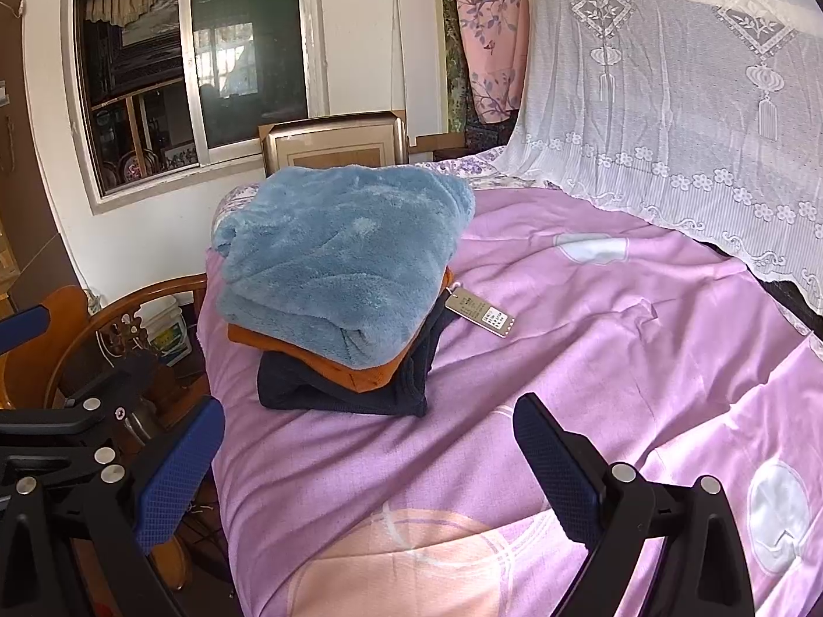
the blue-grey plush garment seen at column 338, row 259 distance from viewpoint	0.265 meters
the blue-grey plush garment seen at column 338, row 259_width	0.180 meters
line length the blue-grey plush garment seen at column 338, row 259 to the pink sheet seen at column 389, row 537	0.207 meters
